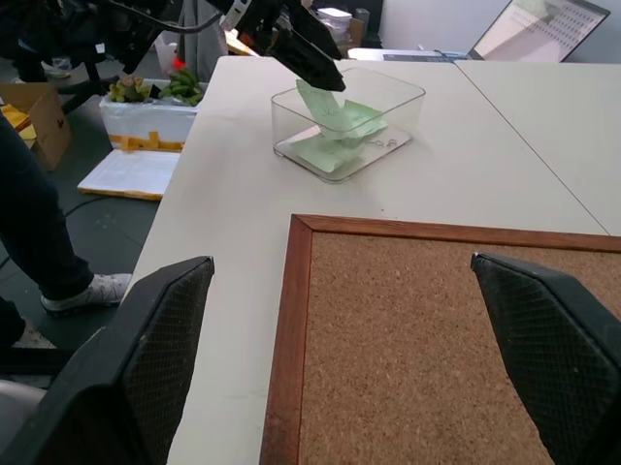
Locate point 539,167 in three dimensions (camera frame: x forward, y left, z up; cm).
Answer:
(39.1, -24.2, 6.8)

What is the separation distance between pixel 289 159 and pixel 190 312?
12.61 inches

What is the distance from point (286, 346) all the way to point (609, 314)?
0.172m

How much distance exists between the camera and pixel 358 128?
13.96 inches

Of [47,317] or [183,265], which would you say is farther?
[47,317]

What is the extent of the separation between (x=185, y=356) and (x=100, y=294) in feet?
3.663

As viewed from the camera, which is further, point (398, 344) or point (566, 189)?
point (566, 189)

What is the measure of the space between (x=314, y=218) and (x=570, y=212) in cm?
22.8

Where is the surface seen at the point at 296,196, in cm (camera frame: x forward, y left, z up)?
(34.4, 0.8, 3.3)

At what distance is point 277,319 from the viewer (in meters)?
0.242

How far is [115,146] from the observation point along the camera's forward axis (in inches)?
62.81

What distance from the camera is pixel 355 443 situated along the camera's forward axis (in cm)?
18.1

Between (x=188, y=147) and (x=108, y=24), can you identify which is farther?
(x=188, y=147)

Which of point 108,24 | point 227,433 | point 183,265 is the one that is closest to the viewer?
point 183,265

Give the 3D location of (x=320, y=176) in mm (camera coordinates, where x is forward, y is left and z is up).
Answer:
(367, -15, 54)

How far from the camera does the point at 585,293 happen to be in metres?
0.071

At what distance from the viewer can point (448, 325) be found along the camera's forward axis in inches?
9.13

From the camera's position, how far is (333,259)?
27.0 centimetres

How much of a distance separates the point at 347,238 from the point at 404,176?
4.80 inches

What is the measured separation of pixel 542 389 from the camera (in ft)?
0.240

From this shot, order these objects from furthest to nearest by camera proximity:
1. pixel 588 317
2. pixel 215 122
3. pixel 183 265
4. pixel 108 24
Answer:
pixel 215 122
pixel 108 24
pixel 183 265
pixel 588 317

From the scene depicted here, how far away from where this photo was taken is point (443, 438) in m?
0.184

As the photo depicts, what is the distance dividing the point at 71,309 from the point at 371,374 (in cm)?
107.1
